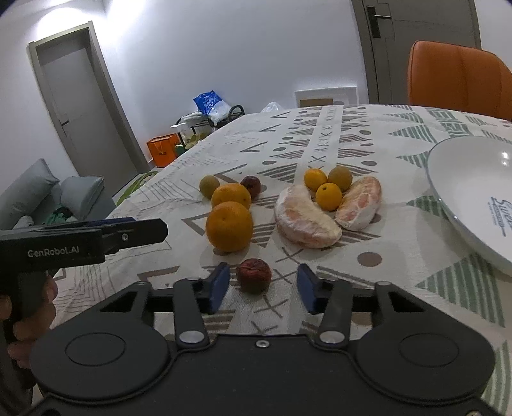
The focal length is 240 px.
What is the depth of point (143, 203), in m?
0.33
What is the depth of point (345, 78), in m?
1.39
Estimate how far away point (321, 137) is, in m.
0.35
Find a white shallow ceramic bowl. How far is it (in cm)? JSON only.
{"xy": [464, 200], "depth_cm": 16.5}
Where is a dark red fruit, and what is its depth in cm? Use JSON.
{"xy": [253, 273], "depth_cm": 16.1}
